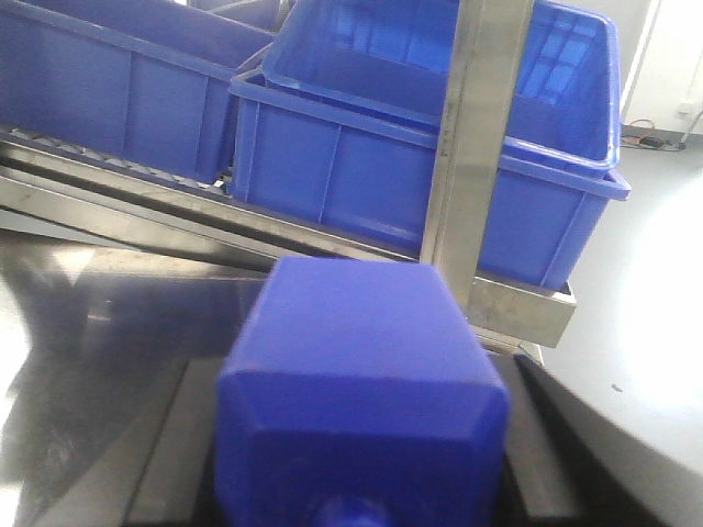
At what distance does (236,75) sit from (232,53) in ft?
0.87

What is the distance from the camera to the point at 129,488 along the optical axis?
7.4 cm

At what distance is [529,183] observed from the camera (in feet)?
2.05

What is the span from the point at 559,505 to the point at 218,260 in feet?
2.06

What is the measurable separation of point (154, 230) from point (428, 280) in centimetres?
62.2

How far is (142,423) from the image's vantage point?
0.289ft

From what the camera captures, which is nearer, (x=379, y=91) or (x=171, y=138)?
(x=171, y=138)

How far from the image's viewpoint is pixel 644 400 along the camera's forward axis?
1.63 m

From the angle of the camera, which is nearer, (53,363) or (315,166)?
(53,363)

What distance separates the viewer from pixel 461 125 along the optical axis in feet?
1.78

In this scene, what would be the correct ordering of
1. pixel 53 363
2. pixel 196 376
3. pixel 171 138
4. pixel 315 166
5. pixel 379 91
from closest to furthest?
1. pixel 196 376
2. pixel 53 363
3. pixel 315 166
4. pixel 171 138
5. pixel 379 91

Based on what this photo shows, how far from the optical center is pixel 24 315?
0.53 m

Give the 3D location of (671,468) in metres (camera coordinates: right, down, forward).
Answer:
(0.044, 0.031, 0.075)

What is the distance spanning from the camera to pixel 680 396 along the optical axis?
1657 millimetres

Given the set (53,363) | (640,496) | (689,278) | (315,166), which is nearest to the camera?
(640,496)

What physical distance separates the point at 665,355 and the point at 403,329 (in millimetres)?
2074

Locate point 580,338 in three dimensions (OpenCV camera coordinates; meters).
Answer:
(0.798, 0.325, 1.896)

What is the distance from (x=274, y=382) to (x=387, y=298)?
0.03 meters

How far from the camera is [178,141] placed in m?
0.74

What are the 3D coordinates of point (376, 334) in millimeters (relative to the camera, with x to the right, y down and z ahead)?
(4, 14, 85)

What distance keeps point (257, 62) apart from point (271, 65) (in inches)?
5.84

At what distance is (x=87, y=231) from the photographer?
0.68 m
